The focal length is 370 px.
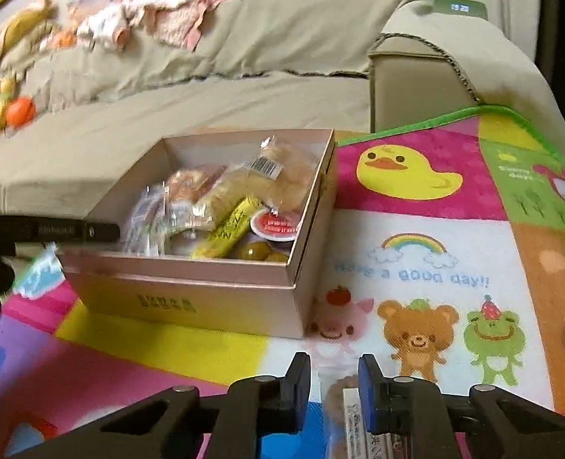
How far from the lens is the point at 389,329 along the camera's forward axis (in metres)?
0.238

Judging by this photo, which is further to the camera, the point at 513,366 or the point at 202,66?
the point at 202,66

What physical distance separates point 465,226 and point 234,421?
0.302 meters

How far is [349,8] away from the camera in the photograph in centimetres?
92.7

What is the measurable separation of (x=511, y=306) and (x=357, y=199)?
0.601 feet

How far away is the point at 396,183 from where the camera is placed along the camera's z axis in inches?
15.06

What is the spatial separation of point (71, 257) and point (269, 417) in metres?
0.229

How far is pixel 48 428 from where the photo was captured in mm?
198

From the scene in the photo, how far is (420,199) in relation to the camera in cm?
35.3

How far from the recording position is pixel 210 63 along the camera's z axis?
1.147m

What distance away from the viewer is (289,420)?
8.4cm

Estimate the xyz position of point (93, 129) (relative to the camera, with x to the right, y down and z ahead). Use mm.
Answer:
(-548, -297, 950)

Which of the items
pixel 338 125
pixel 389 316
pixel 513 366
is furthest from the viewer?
pixel 338 125

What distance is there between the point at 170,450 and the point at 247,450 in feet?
0.053

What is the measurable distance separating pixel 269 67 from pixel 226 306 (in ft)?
3.340

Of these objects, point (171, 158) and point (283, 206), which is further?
point (171, 158)

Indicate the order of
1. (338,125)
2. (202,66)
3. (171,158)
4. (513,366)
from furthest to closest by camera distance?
1. (202,66)
2. (338,125)
3. (171,158)
4. (513,366)

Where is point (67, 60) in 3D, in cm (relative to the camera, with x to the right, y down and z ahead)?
(-96.7, -76.3, 132.3)

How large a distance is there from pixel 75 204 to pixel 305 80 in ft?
2.240

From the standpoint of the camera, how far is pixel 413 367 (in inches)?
8.34

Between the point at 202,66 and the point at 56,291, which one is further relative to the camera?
the point at 202,66

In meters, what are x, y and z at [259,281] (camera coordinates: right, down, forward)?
(-0.014, 0.030, 0.218)

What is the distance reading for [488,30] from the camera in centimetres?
60.4
